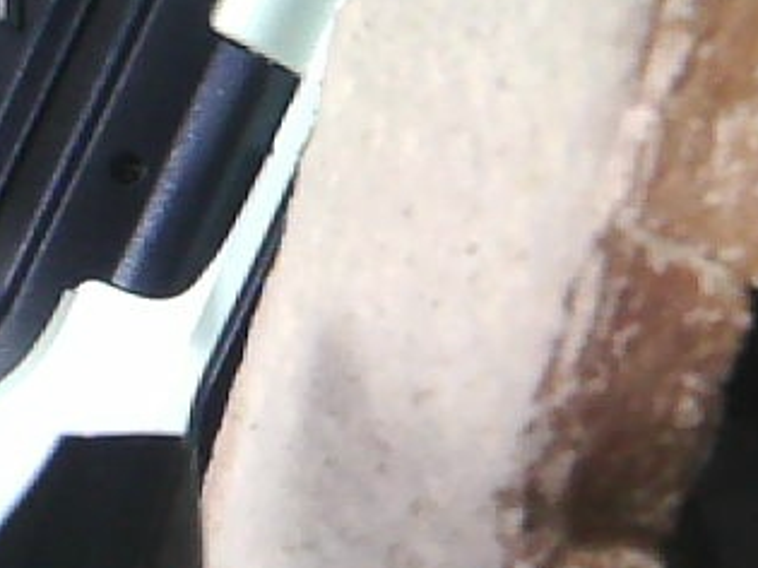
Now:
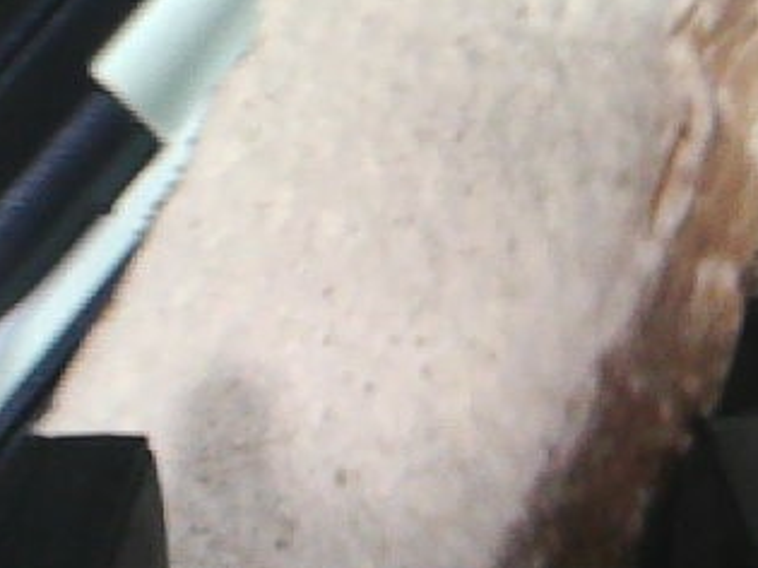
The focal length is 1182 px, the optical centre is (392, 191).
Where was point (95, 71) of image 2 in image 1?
[216, 24]
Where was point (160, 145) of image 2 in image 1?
[299, 80]
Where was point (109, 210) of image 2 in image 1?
[271, 150]
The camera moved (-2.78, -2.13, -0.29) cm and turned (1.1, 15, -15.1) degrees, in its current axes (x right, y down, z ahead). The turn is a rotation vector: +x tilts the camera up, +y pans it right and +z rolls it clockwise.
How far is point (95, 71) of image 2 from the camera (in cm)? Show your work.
Match in image 1: (216, 24)
Lens distortion: small
Corrected for the turn = (216, 24) rotated by (-1.1, -15, 15.1) degrees = (-64, -50)
Disparity in x = -64 − 95 = -159 px
Pixels from centre = -64 − 392 = -456 px
Depth = (focal length × move right − pixels from centre × move ahead) / disparity = (1182 × (-2.78) − (-456) × (-0.29)) / (-159) = (-3285.96 − 132.24) / (-159) = -3418.2 / (-159) = 21.5 cm
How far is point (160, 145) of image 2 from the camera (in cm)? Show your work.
Match in image 1: (299, 80)
Lens distortion: small
Corrected for the turn = (299, 80) rotated by (-1.1, -15, 15.1) degrees = (10, 34)
Disparity in x = 10 − 160 = -150 px
Pixels from centre = 10 − 392 = -382 px
Depth = (focal length × move right − pixels from centre × move ahead) / disparity = (1182 × (-2.78) − (-382) × (-0.29)) / (-150) = (-3285.96 − 110.78) / (-150) = -3396.74 / (-150) = 22.6 cm
